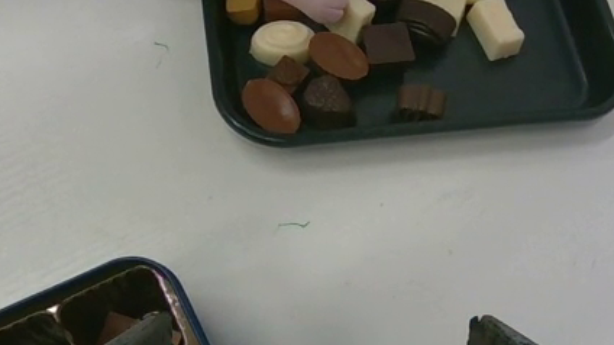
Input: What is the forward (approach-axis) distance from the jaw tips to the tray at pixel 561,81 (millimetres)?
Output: 241 millimetres or so.
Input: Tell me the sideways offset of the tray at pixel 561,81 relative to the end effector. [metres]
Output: Estimate: 0.145 metres to the right.
